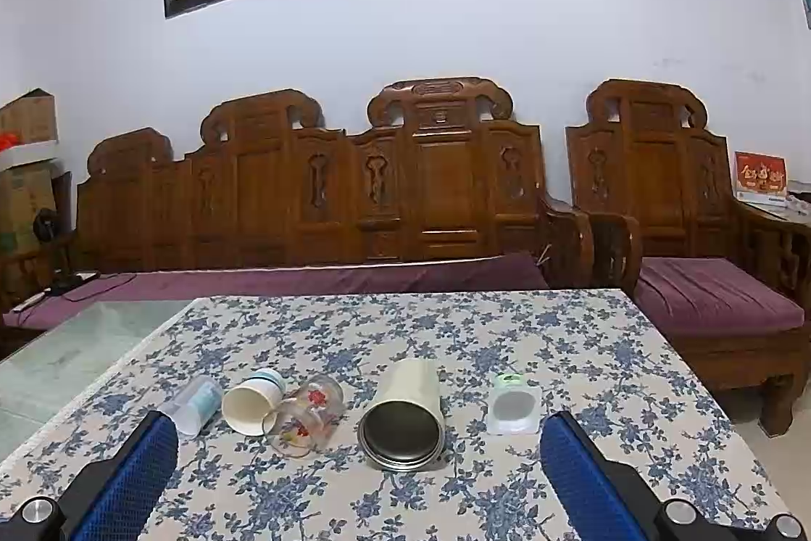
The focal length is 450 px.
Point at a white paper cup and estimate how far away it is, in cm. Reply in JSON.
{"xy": [250, 400], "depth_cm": 53.4}
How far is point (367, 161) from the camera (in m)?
1.586
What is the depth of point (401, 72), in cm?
150.4
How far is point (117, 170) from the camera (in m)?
1.836
